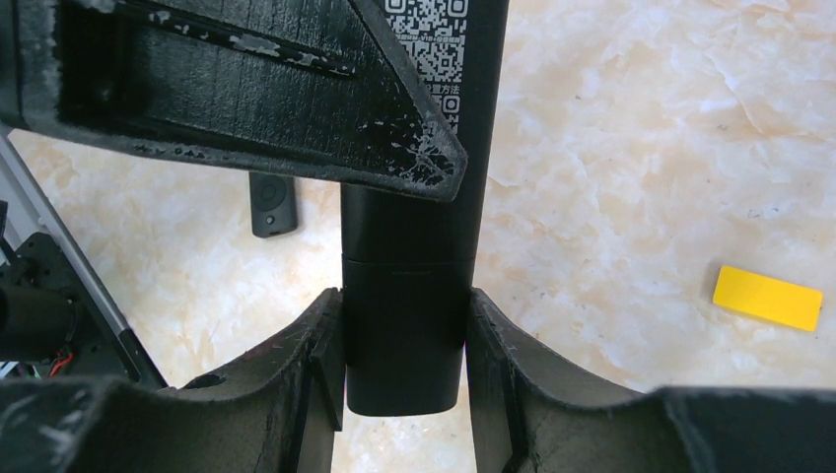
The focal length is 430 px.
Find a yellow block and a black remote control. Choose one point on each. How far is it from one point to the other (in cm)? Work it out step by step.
Yellow block: pixel (785, 303), depth ~ 25.2 cm
Black remote control: pixel (271, 187), depth ~ 35.9 cm
Difference in the image plane ~ 35.3 cm
Depth difference = 35.9 - 25.2 = 10.7 cm
Total distance = sqrt(difference in the image plane**2 + depth difference**2) = sqrt(35.3**2 + 10.7**2) = 36.9 cm
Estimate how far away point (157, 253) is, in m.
0.39
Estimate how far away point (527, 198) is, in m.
0.32
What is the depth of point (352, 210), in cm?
11.4
